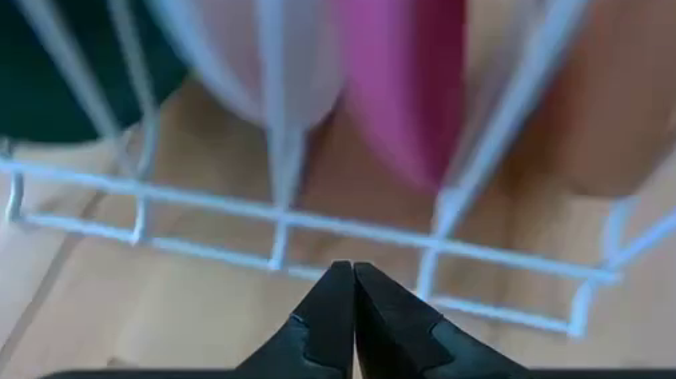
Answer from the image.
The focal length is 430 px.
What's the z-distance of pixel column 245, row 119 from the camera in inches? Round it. 9
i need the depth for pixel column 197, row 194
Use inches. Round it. 9
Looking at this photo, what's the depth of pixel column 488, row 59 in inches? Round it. 11
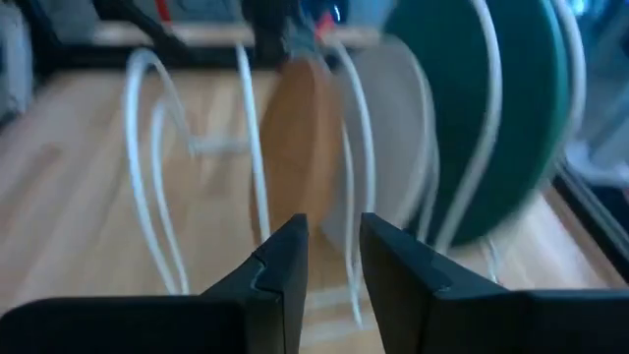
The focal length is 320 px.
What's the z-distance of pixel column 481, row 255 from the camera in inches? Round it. 13
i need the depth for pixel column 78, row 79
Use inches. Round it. 21
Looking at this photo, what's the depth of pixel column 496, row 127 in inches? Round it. 8
